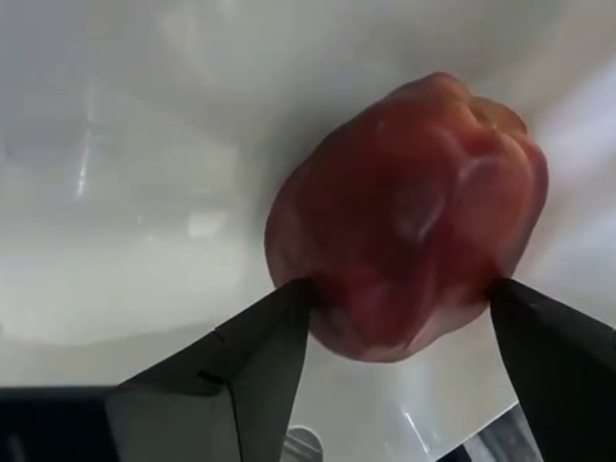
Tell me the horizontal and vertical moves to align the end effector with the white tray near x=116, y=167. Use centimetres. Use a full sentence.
To aim the arm at the white tray near x=116, y=167, jog it 7.0 cm to the left and 3.6 cm up.
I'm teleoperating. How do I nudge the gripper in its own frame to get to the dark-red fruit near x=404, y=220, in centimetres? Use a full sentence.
In the end effector's own frame, reaching the dark-red fruit near x=404, y=220 takes a move of 0.3 cm to the left, 2.5 cm up and 0.6 cm back.
